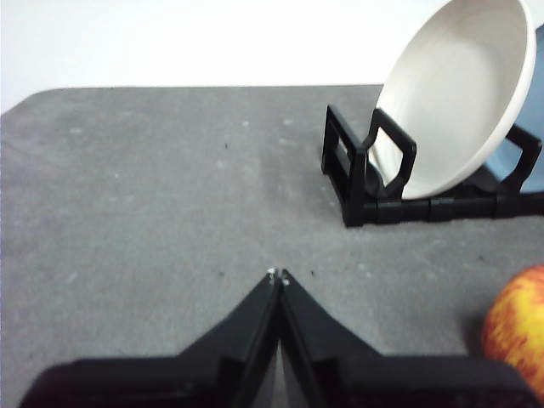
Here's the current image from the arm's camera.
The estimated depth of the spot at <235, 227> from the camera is thirty-six centimetres.
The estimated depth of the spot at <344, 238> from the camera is thirty-five centimetres.
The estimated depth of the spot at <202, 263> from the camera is thirty-one centimetres.
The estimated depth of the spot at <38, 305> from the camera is twenty-seven centimetres.
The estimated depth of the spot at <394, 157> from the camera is forty-two centimetres.
